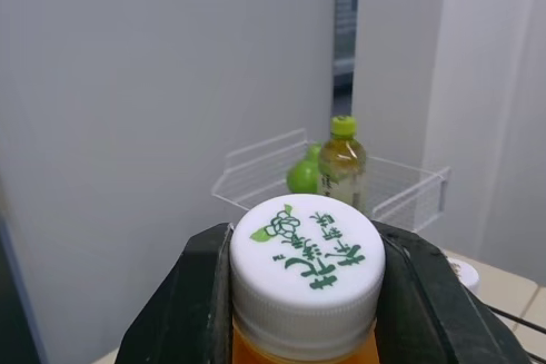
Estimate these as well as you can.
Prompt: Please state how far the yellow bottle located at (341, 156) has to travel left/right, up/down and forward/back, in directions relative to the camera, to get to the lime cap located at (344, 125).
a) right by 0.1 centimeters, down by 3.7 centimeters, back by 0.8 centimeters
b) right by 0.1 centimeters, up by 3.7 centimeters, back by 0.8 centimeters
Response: b

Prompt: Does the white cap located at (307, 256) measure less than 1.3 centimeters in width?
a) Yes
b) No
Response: b

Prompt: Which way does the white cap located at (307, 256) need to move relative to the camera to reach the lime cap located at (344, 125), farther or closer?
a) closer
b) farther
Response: b

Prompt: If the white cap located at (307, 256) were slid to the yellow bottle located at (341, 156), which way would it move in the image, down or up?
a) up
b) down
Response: a

